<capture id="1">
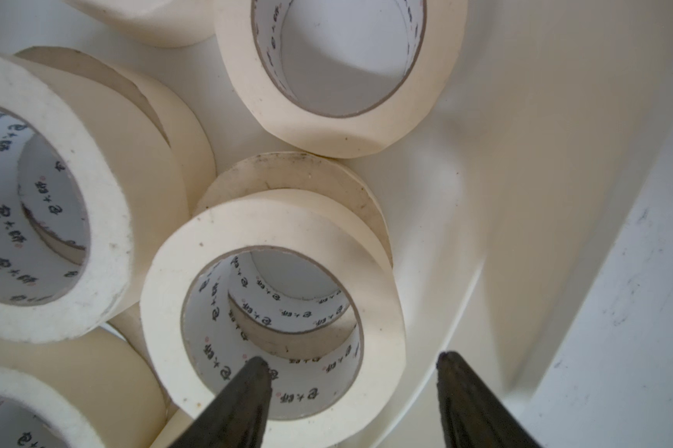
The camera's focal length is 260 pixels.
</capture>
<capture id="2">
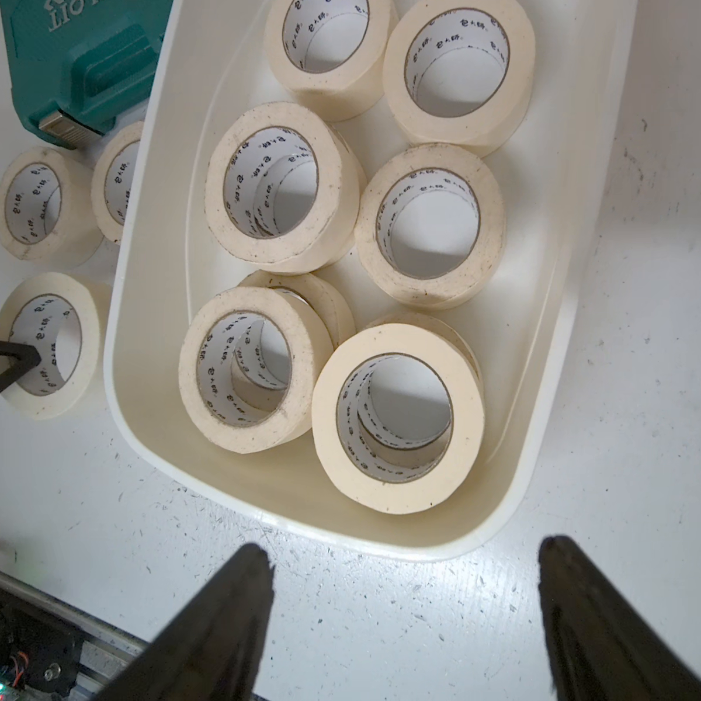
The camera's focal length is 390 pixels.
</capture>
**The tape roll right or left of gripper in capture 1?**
left

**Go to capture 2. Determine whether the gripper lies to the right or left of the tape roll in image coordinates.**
left

